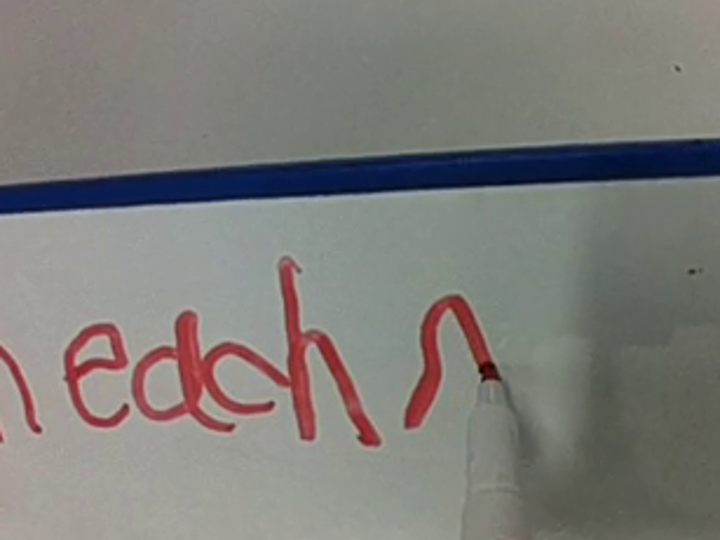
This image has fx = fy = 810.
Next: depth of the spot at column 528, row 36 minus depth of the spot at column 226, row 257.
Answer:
31.4cm
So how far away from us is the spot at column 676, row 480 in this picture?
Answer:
14.1cm
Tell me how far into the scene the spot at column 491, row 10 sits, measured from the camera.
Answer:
49.2cm
